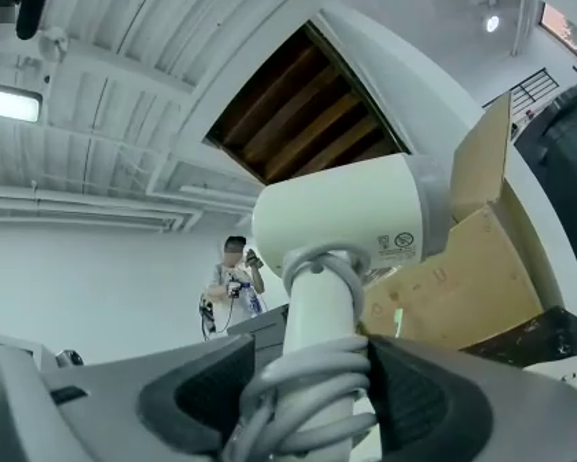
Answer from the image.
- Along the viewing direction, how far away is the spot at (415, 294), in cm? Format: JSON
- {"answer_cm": 42.4}
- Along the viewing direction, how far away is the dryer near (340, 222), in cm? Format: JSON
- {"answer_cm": 10.5}
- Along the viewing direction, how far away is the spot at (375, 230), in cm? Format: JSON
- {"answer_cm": 10.1}
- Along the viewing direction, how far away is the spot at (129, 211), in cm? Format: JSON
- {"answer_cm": 191.6}
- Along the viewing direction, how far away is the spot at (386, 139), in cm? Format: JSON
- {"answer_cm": 173.9}
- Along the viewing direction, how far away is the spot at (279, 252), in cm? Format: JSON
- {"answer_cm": 11.6}
